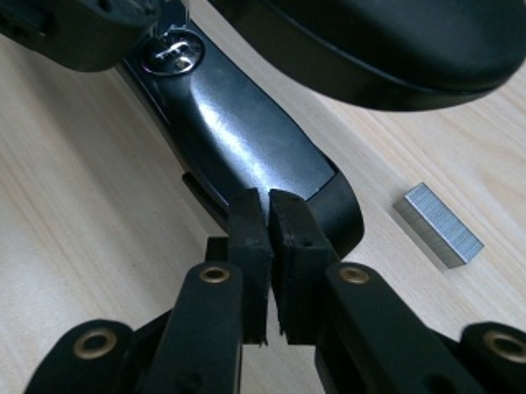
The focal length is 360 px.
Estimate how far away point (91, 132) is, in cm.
15.1
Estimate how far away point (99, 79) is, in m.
0.16
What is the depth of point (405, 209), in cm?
14.7
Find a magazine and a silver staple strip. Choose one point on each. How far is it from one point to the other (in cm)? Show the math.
Magazine: at (247, 138), depth ≈ 14.0 cm
Silver staple strip: at (438, 224), depth ≈ 14.0 cm
Difference in the image plane ≈ 8.2 cm
Depth difference = 14.0 - 14.0 = 0.0 cm
Total distance = sqrt(difference in the image plane^2 + depth difference^2) = sqrt(8.2^2 + 0.0^2) = 8.2 cm
